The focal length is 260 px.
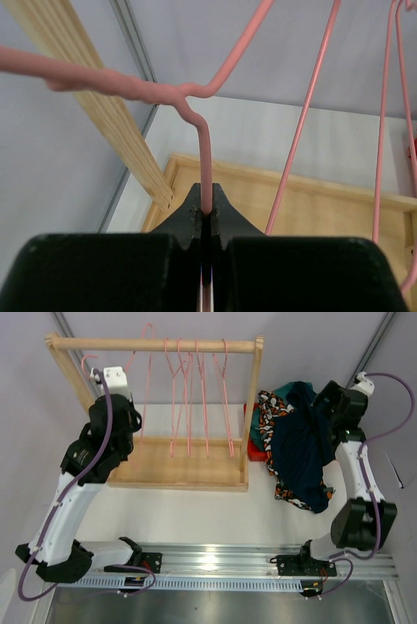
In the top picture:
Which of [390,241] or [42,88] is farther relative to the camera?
[390,241]

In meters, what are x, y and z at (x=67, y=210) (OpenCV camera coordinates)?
(-0.311, 0.116, 0.551)

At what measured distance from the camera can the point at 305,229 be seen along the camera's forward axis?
56.4cm

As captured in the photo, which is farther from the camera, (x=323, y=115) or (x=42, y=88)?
(x=323, y=115)

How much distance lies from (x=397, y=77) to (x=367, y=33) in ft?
0.50

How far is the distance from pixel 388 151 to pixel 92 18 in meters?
0.76

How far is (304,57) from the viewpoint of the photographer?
603 millimetres

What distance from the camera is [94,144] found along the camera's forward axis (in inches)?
23.45

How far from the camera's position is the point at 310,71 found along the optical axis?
2.075ft

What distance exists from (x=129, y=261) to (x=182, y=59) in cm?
72.8

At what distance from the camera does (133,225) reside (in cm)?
60.6

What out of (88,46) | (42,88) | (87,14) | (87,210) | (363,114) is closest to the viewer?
(88,46)

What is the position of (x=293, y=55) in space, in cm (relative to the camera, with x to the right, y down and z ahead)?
(19.8, -24.7, 60.5)

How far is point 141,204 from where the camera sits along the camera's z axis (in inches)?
24.85

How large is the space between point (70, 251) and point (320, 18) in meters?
0.62

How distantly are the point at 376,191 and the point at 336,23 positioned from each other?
36.5 cm

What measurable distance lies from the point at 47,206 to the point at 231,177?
1.317 ft

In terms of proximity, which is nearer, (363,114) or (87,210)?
(87,210)

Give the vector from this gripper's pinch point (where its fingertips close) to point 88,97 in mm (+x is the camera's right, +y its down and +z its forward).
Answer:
(-129, -82, 121)

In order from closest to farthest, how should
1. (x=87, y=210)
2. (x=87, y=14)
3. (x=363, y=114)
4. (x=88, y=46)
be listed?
1. (x=88, y=46)
2. (x=87, y=14)
3. (x=87, y=210)
4. (x=363, y=114)

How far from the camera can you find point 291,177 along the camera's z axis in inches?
23.14

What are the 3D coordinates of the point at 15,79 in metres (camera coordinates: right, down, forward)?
(-0.296, -0.119, 0.382)

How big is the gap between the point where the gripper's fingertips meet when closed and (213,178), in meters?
0.49

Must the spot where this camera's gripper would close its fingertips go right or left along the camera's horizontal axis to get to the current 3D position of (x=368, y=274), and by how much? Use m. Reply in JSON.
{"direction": "right", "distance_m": 0.021}

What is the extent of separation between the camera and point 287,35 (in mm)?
564

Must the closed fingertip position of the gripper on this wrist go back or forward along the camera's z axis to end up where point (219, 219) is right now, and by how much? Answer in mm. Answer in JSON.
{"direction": "back", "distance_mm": 58}

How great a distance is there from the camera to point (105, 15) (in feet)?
1.85
